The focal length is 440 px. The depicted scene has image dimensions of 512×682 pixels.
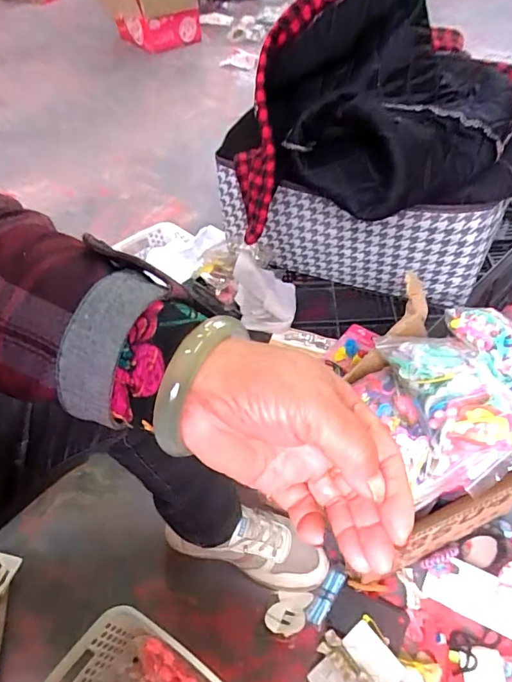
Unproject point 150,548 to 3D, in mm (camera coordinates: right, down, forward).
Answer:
(-159, 315, 655)

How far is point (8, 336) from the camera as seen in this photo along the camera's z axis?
0.232 m

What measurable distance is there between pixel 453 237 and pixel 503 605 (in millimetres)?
484

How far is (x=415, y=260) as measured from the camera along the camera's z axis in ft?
2.008

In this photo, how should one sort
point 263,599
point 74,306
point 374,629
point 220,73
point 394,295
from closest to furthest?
1. point 74,306
2. point 374,629
3. point 263,599
4. point 394,295
5. point 220,73

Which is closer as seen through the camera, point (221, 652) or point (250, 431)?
point (250, 431)

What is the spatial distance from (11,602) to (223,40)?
2.488 meters

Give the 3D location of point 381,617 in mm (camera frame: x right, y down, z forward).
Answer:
(166, 365, 546)

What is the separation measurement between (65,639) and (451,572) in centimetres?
53.7

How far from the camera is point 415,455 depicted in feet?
1.325

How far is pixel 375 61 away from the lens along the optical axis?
548mm

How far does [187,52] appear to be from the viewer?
229.0 centimetres

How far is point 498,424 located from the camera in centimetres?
37.9

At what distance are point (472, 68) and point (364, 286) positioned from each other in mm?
307

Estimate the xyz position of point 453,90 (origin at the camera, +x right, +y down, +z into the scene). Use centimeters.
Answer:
(24.5, -30.6, 56.1)

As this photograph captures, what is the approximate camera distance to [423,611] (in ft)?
1.809

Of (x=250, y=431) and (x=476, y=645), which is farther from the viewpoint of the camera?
(x=476, y=645)

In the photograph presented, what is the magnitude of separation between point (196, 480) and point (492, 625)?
445 millimetres

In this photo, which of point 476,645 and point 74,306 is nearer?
point 74,306

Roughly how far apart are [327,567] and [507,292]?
2.019ft

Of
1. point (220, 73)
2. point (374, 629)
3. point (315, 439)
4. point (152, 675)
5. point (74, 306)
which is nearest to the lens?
point (315, 439)

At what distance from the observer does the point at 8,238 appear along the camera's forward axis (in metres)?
0.249

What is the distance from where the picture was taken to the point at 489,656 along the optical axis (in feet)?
1.661
